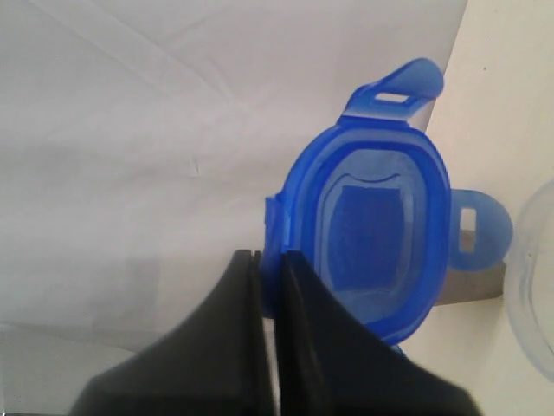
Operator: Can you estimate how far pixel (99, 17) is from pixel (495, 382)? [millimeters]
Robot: 483 mm.
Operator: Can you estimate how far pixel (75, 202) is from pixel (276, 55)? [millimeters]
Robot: 253 mm.
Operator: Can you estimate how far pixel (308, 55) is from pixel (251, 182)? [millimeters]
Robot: 147 mm.
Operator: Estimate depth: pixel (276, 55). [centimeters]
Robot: 43.2 cm.
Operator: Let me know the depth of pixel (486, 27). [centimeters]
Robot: 41.5 cm.
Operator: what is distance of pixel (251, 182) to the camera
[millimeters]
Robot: 475 mm.
